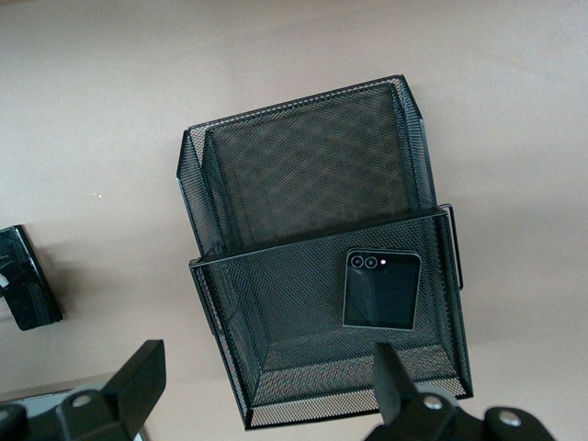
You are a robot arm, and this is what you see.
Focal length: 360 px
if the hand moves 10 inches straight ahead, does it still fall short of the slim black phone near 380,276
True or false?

False

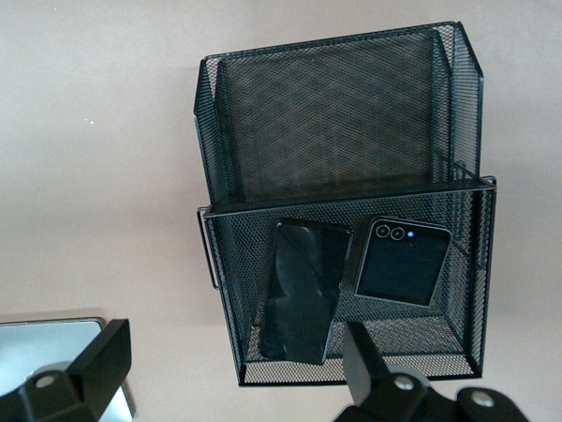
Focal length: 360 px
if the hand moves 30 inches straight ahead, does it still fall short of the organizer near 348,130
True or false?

False

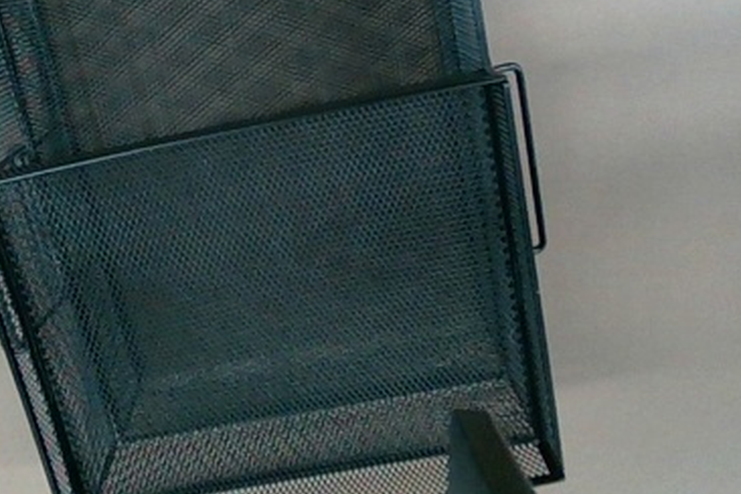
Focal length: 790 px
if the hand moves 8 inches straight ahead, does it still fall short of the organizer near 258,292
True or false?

True

